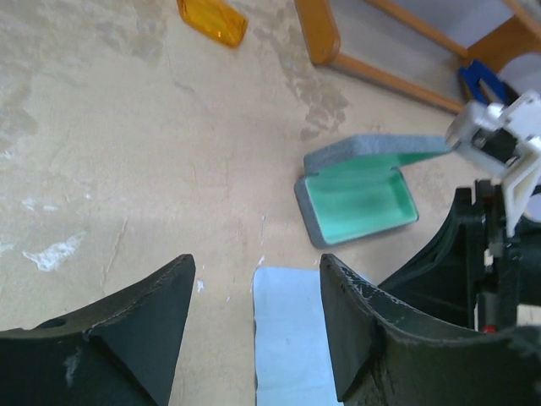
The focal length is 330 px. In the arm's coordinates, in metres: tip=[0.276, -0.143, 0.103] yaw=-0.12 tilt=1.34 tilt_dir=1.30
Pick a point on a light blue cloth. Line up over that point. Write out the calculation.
Light blue cloth: pixel (293, 370)
Spot straight below the gripper: (187, 295)
Offset right in the image ≈ 0.087 m
Offset up in the image ≈ -0.045 m
Image right, in the arm's axes = (cos(yaw), sin(yaw)) = (cos(-0.12), sin(-0.12)) = (0.993, -0.120)
Image up, in the arm's axes = (-sin(yaw), cos(yaw)) = (0.120, 0.993)
Move = offset right × image right + offset up × image up = 0.087 × (0.993, -0.120) + (-0.045) × (0.120, 0.993) = (0.081, -0.055) m
Target = tip + move = (0.276, -0.143) + (0.081, -0.055) = (0.357, -0.198) m
Length of the move = √(0.081² + (-0.055)²) = 0.098 m
Lined up before the move (within 0.02 m)? 0.098 ≥ 0.02, so no
